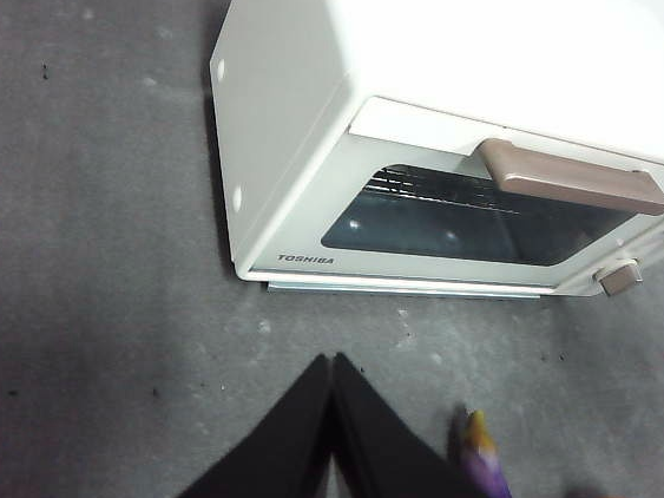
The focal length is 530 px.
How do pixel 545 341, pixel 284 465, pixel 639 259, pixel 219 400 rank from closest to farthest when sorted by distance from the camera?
1. pixel 284 465
2. pixel 219 400
3. pixel 639 259
4. pixel 545 341

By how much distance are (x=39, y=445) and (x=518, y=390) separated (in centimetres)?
35.6

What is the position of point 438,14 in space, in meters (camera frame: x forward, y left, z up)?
(0.278, -0.055, 0.122)

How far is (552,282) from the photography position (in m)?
0.479

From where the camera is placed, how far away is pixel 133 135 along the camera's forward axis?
0.419 m

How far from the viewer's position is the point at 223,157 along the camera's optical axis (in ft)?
1.299

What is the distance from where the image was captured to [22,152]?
0.367 metres

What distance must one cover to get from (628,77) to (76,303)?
378 mm

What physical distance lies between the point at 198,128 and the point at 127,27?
4.81 inches

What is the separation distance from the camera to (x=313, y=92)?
264 mm

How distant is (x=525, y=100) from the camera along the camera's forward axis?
272 mm

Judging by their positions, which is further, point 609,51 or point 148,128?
point 148,128

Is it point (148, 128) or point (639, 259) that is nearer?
point (148, 128)

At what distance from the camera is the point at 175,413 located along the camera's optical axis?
0.321 m

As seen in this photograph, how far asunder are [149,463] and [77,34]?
1.152ft

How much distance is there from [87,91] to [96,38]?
6.6 cm

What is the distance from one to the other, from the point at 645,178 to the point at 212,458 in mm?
306

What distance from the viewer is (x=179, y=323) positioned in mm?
353

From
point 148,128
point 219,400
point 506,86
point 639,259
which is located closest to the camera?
point 506,86

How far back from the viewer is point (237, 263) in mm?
355

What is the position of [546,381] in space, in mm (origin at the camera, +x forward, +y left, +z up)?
(477, -189, -117)

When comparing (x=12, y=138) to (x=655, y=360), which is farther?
(x=655, y=360)

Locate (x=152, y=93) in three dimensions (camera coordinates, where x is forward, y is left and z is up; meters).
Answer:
(0.450, 0.151, 0.131)
